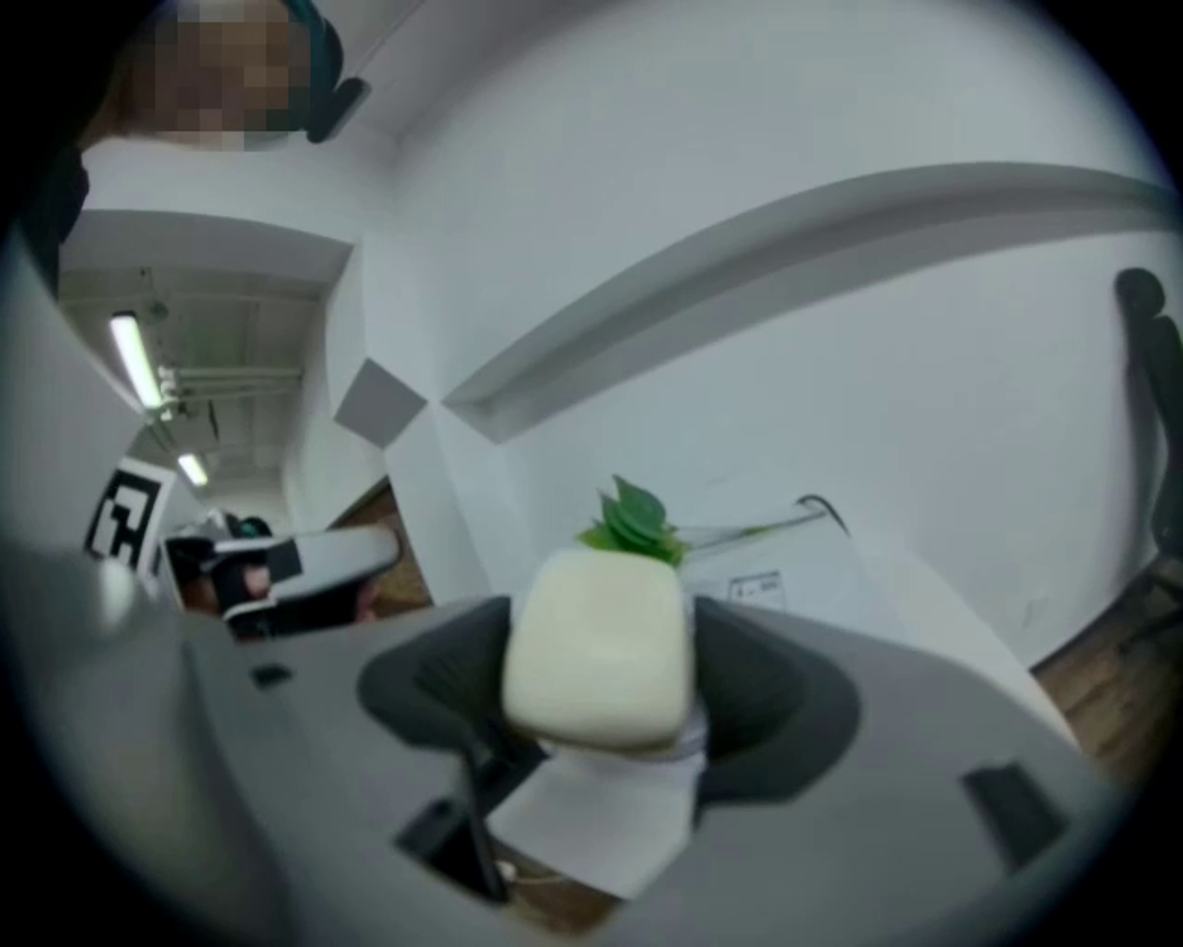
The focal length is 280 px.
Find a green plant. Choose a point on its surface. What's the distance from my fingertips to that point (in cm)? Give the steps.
Where the fingertips would meet: pixel (577, 597), depth ≈ 10.7 cm
Green plant: pixel (634, 524), depth ≈ 27.9 cm
Ahead = object depth - fingertip depth = 27.9 - 10.7 = 17.2 cm
Right of the fingertips ≈ 4.8 cm
Down from the fingertips ≈ 0.6 cm
Straight-line distance = √(ahead² + right² + down²) = √(17.2² + 4.8² + 0.6²) = 17.9 cm
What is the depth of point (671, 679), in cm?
6.9
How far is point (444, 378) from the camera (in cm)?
67.5
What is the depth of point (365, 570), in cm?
12.1
